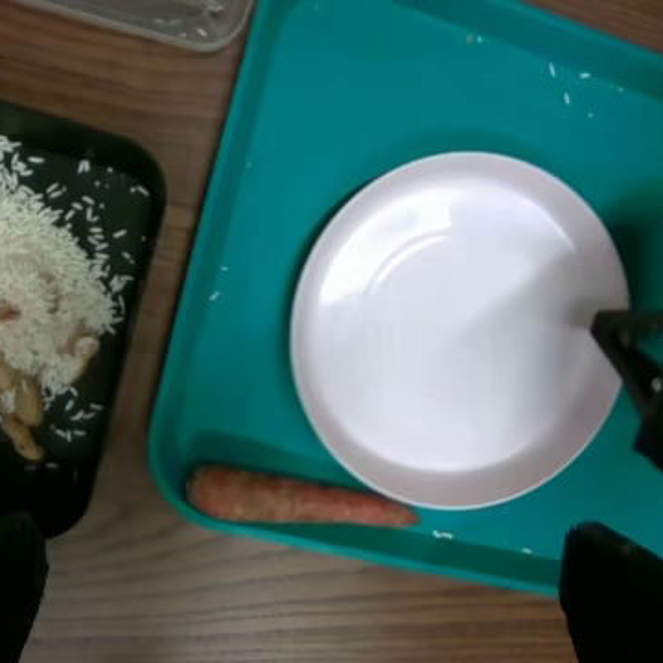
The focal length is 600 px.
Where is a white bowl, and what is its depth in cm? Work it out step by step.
Position in the image: (457, 380)
Opposite edges: (459, 153), (459, 507)
Apparent size = 507 − 153 = 354 px
Real size ≈ 19.2 cm
Depth = focal length × real size / apparent size = 600 × 19.2 / 354 = 32.5 cm
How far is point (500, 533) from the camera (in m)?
0.349
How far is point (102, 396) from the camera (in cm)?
30.6
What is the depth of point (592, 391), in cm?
34.0
